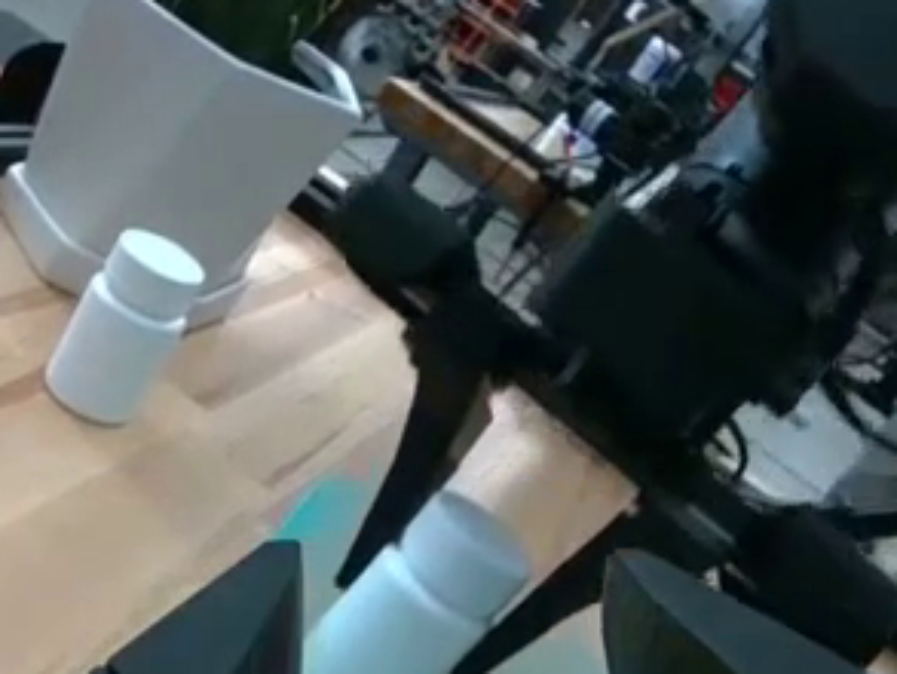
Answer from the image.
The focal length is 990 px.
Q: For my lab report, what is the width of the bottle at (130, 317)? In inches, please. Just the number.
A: 1.6
